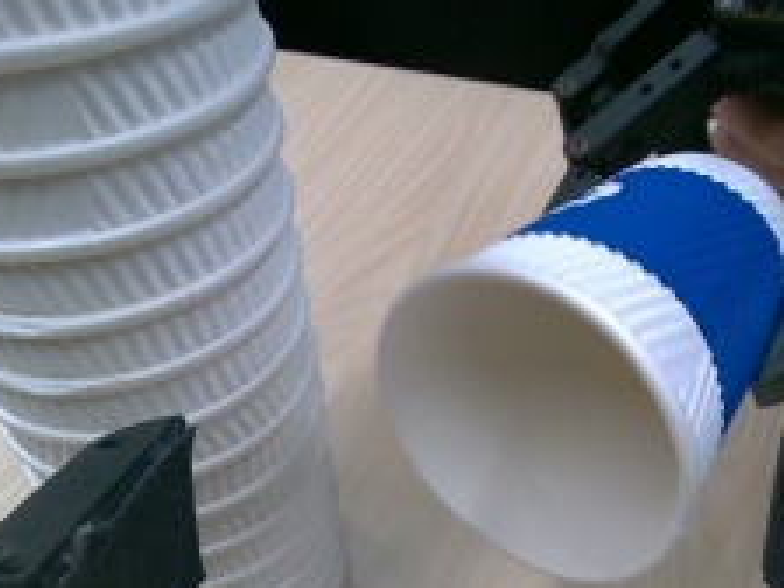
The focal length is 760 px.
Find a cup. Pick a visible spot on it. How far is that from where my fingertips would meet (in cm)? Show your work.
Where the fingertips would meet: at (478, 453), depth ≈ 11.2 cm
Cup: at (572, 348), depth ≈ 14.9 cm
Ahead = object depth - fingertip depth = 14.9 - 11.2 = 3.7 cm
Right of the fingertips ≈ 2.2 cm
Down from the fingertips ≈ -1.8 cm
Distance = √(ahead² + right² + down²) = √(3.7² + 2.2² + (-1.8)²) = 4.7 cm
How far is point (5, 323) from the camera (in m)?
0.133
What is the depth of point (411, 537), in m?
0.262
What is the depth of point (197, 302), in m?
0.141
